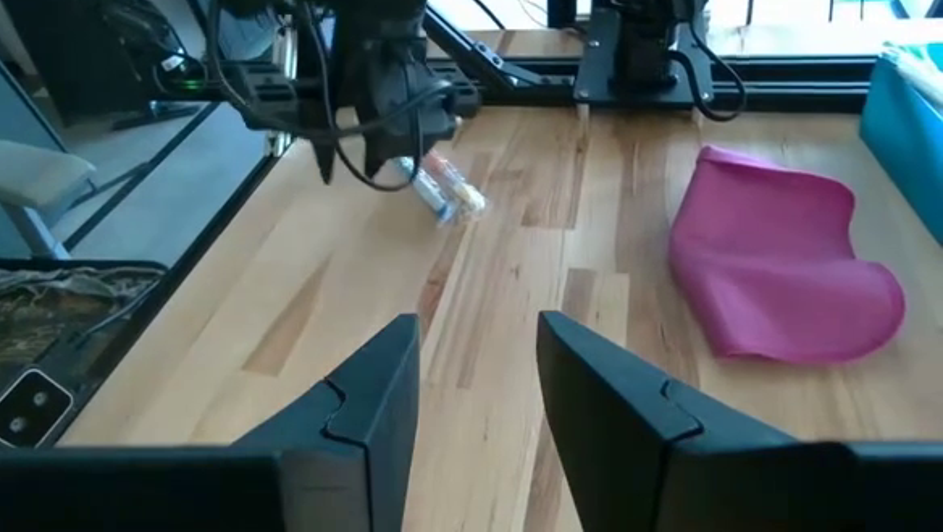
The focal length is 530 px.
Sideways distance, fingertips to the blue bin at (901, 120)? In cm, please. 33.5 cm to the right
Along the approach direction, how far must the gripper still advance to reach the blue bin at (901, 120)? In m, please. about 0.300 m
